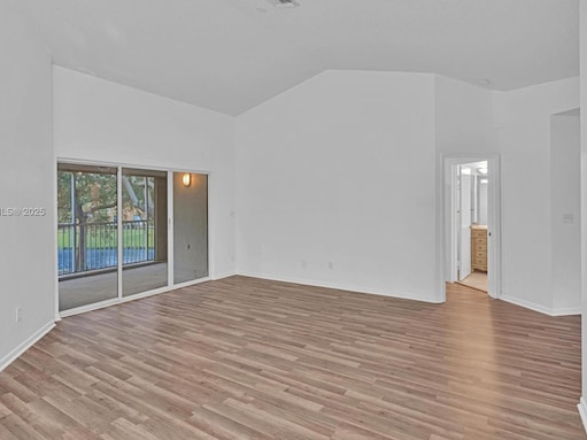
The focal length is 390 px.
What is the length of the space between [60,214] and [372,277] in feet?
14.3

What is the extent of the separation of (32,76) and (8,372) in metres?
2.77

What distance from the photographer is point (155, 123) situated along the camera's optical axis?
5628 mm

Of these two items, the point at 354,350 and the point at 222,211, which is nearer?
the point at 354,350

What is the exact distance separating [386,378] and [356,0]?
10.6 feet

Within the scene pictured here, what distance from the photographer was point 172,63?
191 inches

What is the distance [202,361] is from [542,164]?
467 centimetres

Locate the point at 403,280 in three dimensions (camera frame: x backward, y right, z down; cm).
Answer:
(-572, 155, 86)

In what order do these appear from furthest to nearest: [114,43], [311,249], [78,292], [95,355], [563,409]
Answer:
[311,249] > [78,292] > [114,43] > [95,355] > [563,409]

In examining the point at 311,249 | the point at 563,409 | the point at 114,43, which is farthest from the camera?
the point at 311,249

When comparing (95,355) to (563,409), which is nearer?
(563,409)

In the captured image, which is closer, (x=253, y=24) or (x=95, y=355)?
(x=95, y=355)

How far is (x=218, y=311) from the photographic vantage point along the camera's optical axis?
4908 millimetres

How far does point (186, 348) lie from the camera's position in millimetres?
3645

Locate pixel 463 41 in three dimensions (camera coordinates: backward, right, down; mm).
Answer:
(-4155, 1744, -1840)

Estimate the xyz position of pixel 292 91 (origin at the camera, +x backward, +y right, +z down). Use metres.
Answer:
(-6.60, -0.03, -2.17)

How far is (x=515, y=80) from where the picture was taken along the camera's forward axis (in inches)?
201

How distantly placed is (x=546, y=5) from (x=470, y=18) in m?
0.56

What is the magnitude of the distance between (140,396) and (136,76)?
3938 millimetres

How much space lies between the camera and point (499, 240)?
5.62m

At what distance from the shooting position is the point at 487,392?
293 centimetres

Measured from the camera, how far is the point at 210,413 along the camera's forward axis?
254 cm

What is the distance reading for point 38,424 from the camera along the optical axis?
2.36 meters
